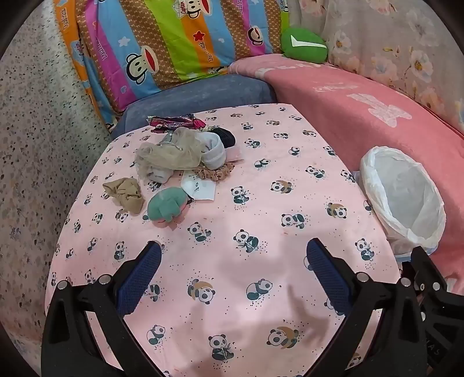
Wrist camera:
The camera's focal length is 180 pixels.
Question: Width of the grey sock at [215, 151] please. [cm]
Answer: ~3.6 cm

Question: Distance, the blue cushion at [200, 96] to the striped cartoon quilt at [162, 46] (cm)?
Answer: ~42.5 cm

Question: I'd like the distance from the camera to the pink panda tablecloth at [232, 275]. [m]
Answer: ~0.208 m

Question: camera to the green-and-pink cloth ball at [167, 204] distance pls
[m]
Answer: ~0.256 m

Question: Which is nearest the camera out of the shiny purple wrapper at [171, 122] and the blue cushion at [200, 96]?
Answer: The shiny purple wrapper

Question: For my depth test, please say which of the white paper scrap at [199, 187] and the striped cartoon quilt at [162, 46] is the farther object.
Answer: The striped cartoon quilt

